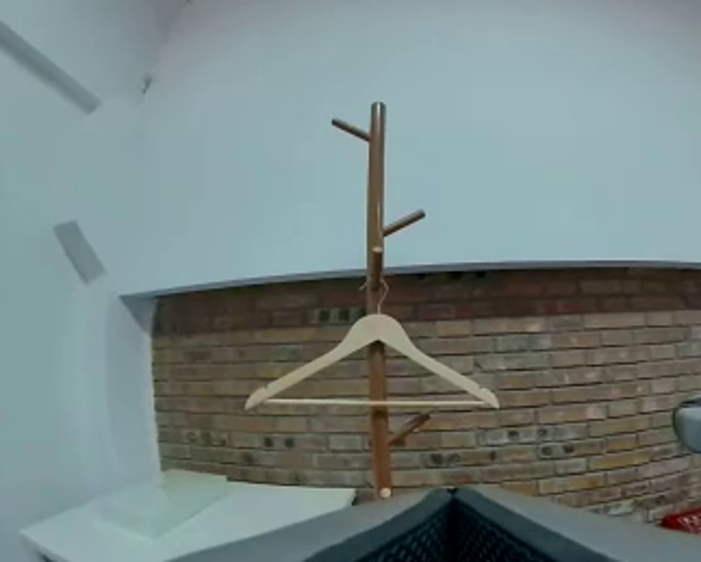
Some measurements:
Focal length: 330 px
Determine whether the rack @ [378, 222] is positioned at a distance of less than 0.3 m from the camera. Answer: Nope
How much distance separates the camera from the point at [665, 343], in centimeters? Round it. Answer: Somewhere near 72 cm.
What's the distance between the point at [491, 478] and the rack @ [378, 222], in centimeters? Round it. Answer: The distance is about 80 cm.
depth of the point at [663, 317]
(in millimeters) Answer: It's roughly 743 mm from the lens.
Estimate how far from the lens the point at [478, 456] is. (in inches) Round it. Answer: 32 in, roughly.
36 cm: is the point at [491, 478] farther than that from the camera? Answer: Yep
